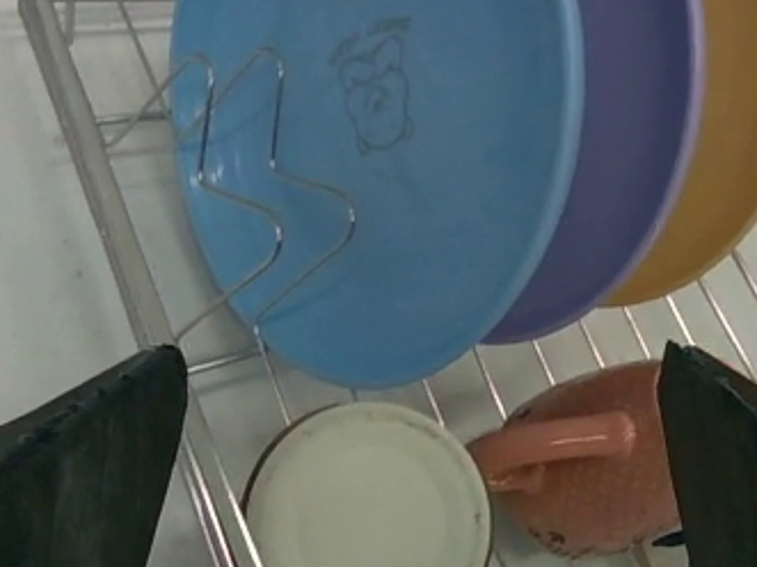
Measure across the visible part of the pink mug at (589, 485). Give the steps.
Real span ≈ 6.2 cm
Opposite edges: (557, 387), (612, 552)
Span in the image = √((612 − 557)² + (552 − 387)²) = 174 px
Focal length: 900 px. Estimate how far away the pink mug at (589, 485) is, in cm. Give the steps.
Distance from the camera = focal length × real span ÷ span in the image = 900 × 6.2 ÷ 174 = 32.1 cm
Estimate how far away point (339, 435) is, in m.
0.239
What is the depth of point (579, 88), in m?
0.233
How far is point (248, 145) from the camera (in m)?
0.339
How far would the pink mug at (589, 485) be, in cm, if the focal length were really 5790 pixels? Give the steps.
Distance from the camera = focal length × real span ÷ span in the image = 5790 × 6.2 ÷ 174 = 206.3 cm
